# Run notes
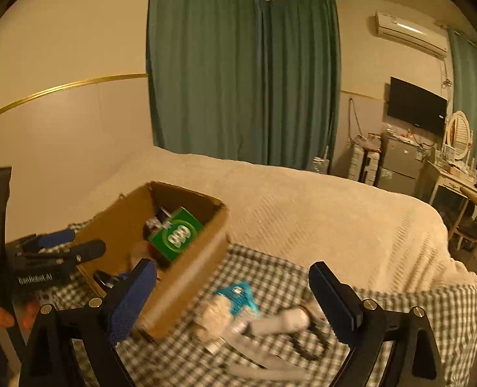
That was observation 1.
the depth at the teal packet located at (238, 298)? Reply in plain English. Close to 34 cm.
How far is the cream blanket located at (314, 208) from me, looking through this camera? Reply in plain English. 49 cm, roughly.
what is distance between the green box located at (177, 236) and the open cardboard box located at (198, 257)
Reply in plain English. 5 cm or so.
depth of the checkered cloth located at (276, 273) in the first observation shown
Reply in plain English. Around 38 cm.
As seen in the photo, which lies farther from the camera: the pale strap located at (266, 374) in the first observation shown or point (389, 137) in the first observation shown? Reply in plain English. Point (389, 137) in the first observation shown sits farther back.
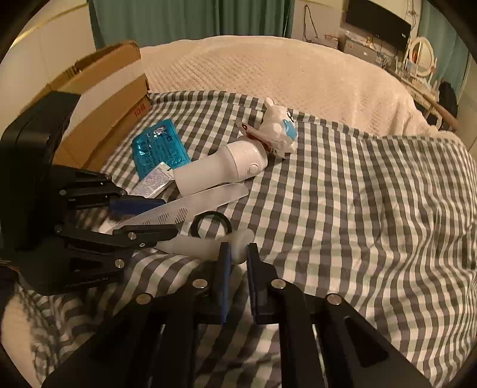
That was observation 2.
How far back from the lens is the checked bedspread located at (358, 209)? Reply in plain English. Roughly 17 cm.
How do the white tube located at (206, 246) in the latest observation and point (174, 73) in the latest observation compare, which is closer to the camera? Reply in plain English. The white tube located at (206, 246) in the latest observation is in front.
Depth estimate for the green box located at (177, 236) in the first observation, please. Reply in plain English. The green box located at (177, 236) in the first observation sits about 33 cm away.
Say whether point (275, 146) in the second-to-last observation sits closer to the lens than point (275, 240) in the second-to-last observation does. No
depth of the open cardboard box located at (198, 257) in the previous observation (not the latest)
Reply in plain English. Roughly 30 cm from the viewpoint.
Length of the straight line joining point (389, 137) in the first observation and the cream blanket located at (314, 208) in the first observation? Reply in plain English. About 158 cm, straight-line.
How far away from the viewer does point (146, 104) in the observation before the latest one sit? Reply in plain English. Estimated at 96 cm.
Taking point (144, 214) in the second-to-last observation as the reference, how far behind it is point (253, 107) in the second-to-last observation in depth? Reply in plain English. 169 cm behind.
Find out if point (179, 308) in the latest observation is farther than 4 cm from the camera Yes
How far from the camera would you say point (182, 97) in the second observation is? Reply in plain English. Roughly 27 cm.
